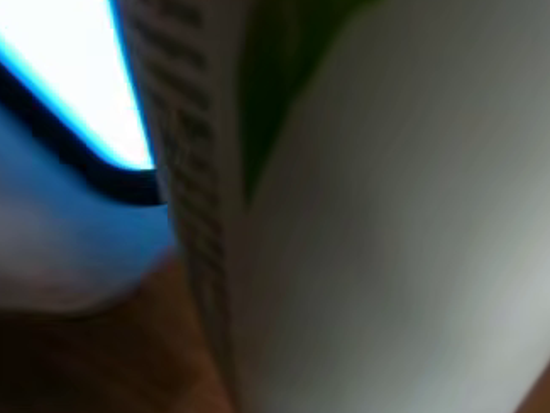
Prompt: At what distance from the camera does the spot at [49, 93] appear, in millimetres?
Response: I'd estimate 85mm.

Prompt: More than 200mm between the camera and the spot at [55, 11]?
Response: No.

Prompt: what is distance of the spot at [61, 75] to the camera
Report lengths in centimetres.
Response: 8.5cm or so.

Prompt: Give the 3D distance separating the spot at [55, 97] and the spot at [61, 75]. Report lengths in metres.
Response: 0.003m

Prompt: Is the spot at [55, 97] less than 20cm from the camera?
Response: Yes.

